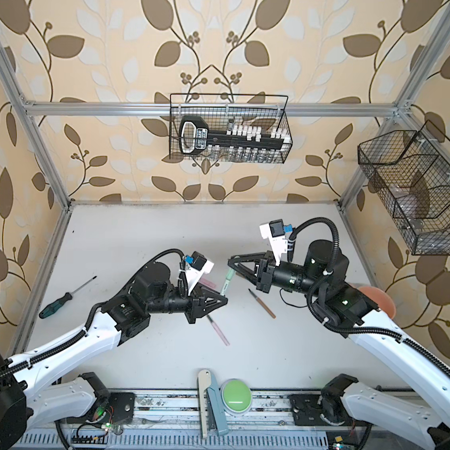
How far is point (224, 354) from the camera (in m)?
0.853
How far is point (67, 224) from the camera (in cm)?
116.7
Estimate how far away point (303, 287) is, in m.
0.585
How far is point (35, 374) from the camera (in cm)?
43.5
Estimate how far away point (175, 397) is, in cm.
78.3
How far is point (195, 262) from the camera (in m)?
0.628
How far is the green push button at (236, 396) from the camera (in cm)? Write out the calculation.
Real span ≈ 7.7 cm
Edge pixels: (221, 396), (251, 396)
Apparent span = 251 - 221 = 30 px
Focal length ≈ 290 px
Depth = focal length · real span / apparent span = 290 · 7.7 / 30 = 74.4 cm
